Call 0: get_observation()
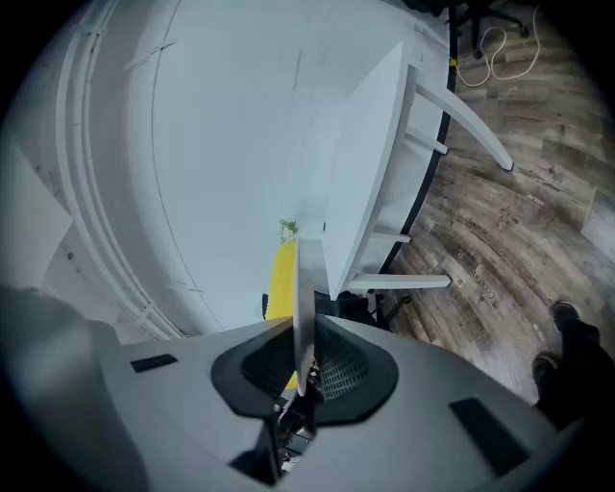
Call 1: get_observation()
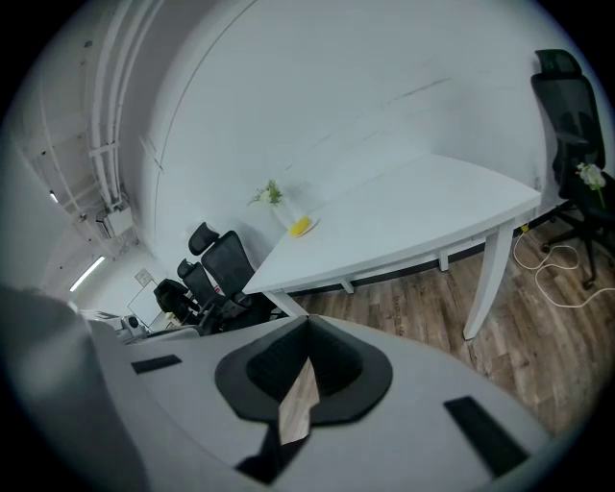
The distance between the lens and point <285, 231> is 113.9 centimetres.
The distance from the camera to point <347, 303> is 117.8 centimetres.
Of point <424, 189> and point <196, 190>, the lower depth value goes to point <424, 189>.
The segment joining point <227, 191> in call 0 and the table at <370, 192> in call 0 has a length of 102.9 centimetres.
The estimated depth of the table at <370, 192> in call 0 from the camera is 37.6 centimetres.
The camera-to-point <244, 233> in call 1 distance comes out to 132.6 centimetres.
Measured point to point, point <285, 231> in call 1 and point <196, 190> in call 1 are 104.8 centimetres apart.
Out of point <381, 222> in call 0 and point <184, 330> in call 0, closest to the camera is point <381, 222> in call 0.
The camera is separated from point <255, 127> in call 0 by 74.2 centimetres.
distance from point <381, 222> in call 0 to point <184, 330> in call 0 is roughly 459.8 centimetres
